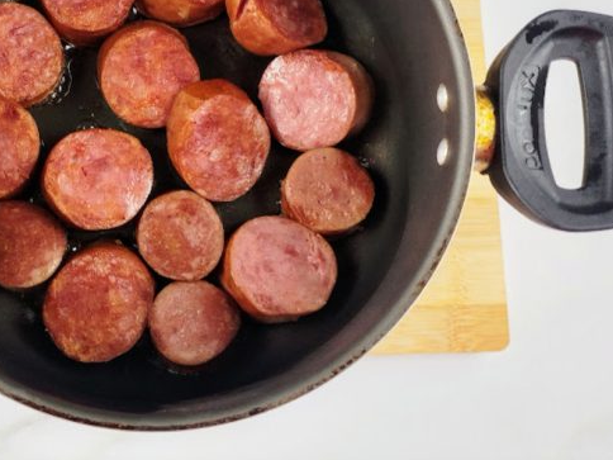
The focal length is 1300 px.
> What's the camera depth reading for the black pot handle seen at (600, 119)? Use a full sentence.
The depth of the black pot handle seen at (600, 119) is 18.3 in.
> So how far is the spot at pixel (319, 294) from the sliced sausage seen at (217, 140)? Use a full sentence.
distance from the spot at pixel (319, 294) to the sliced sausage seen at (217, 140) is roughly 2.8 in
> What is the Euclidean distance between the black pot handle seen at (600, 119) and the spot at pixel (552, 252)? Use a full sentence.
As the crow flies, the black pot handle seen at (600, 119) to the spot at pixel (552, 252) is 5.4 in.
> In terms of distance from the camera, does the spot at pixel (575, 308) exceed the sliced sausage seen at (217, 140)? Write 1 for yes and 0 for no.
1
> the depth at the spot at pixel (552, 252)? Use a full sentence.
The spot at pixel (552, 252) lies at roughly 23.1 in from the camera.
